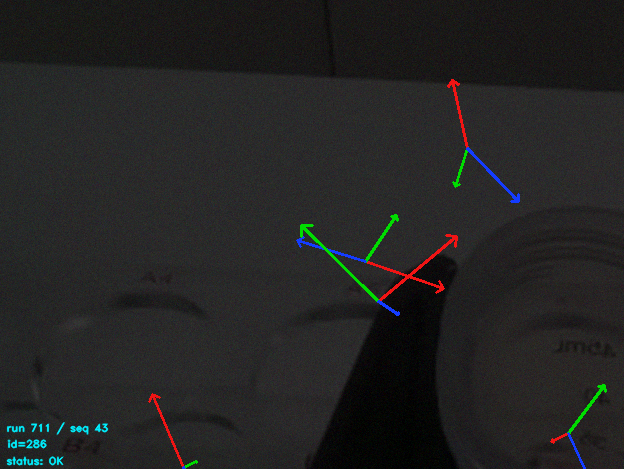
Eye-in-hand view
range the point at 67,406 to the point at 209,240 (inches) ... 2.6
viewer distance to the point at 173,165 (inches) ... 11.9
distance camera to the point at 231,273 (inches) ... 10.3
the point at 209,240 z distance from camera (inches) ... 10.8
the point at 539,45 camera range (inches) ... 38.0
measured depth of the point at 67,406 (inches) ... 9.2
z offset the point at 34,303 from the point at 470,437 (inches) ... 6.9
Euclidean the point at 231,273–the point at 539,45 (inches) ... 30.8
